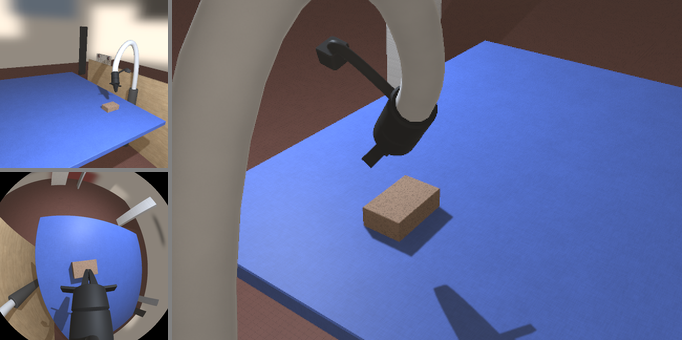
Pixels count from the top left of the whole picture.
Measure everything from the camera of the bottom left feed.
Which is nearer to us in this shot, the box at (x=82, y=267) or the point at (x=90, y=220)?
the box at (x=82, y=267)
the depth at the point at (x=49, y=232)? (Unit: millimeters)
257 mm
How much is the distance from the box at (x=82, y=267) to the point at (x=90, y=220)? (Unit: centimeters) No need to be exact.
30 cm
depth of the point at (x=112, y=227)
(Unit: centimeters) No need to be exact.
41 cm
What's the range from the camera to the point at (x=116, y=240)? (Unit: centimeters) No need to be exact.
41 cm
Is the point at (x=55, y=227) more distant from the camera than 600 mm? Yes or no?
no
